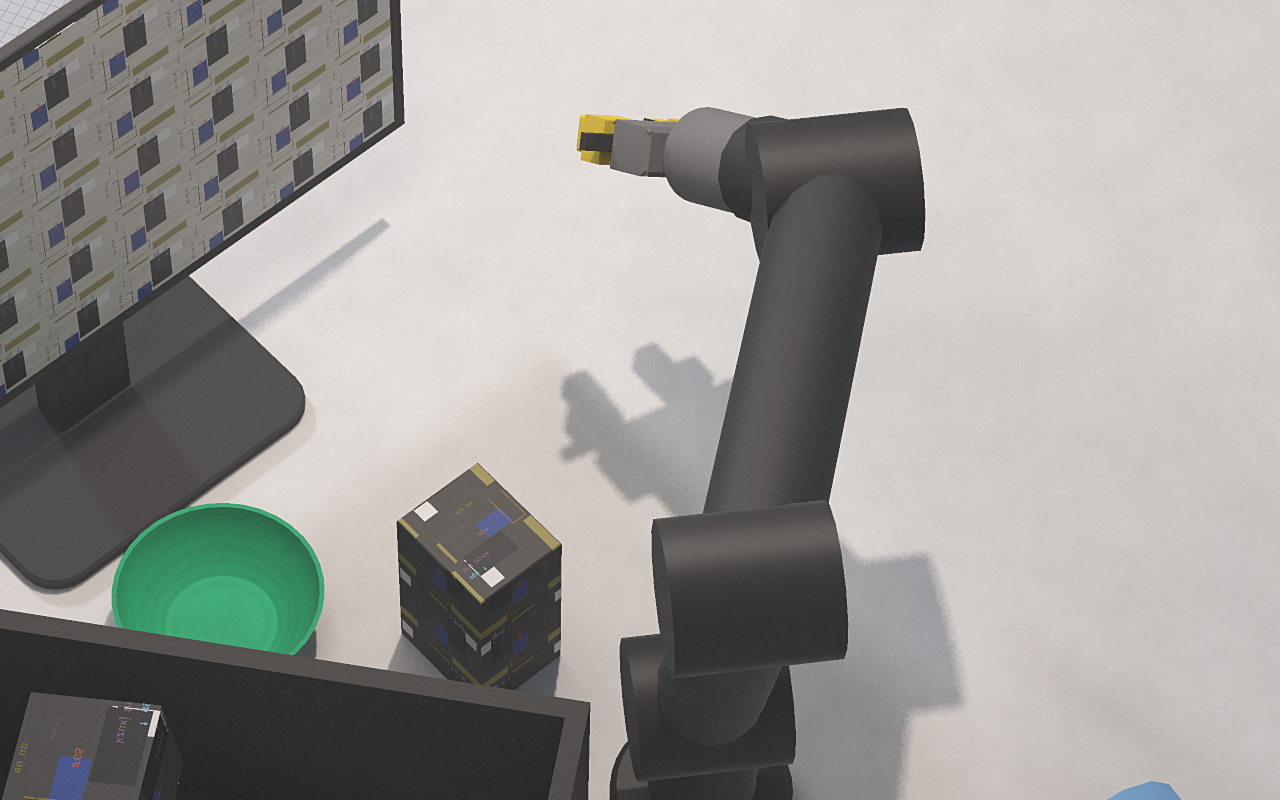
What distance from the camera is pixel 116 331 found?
113.81 inches

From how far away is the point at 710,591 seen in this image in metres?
2.368

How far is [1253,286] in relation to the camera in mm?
3019

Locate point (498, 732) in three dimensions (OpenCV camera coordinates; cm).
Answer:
(-8.1, 19.1, 266.0)

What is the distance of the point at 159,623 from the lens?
2851mm

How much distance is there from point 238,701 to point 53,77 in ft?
1.233

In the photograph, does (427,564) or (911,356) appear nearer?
(427,564)

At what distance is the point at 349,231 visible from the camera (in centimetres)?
302.9

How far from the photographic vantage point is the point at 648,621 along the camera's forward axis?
2.868 metres

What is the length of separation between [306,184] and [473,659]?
13.44 inches

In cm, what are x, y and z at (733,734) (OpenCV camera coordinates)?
(5.3, 19.0, 262.5)

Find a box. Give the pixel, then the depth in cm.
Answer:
(480, 584), 272.7 cm

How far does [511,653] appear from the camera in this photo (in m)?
2.798

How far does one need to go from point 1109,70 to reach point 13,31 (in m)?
1.221

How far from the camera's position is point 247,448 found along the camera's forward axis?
292.1cm

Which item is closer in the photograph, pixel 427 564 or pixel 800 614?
pixel 800 614

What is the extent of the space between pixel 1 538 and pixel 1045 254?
705 millimetres

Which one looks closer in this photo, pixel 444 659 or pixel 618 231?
pixel 444 659
